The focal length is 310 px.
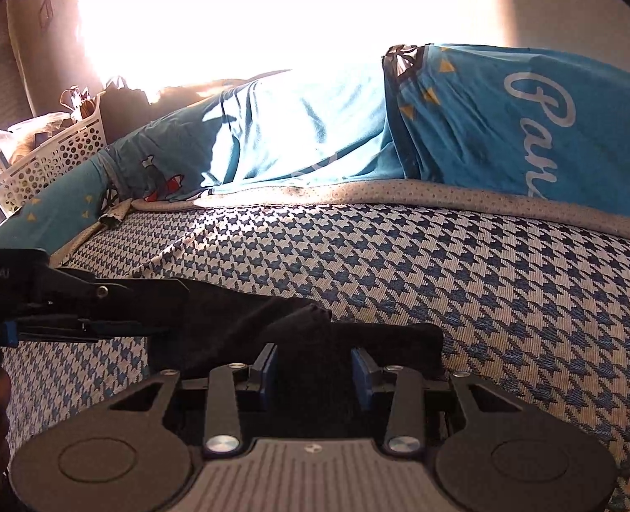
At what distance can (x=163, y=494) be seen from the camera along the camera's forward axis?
36 mm

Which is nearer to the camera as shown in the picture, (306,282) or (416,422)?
(416,422)

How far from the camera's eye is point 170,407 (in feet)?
0.220

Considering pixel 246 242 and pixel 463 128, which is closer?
pixel 463 128

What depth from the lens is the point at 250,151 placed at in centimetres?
44.9

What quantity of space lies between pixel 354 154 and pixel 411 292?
0.210 metres

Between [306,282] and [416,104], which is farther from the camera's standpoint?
[416,104]

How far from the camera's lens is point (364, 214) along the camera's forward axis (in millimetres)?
342

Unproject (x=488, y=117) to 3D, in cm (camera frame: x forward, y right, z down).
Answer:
(27.3, 18.6, -15.3)

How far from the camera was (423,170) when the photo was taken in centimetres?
33.3

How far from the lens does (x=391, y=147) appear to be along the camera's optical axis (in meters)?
0.341

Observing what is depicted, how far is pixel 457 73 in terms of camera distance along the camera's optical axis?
10.81 inches

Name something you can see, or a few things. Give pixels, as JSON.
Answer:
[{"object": "garment", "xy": [373, 340]}, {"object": "white perforated basket", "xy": [53, 157]}]

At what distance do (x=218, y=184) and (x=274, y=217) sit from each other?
0.187 meters

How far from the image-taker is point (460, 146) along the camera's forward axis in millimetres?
301

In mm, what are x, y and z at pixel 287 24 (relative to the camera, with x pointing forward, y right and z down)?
(395, -43, -372)

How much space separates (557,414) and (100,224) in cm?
81.1

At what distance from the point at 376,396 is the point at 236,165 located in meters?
0.459
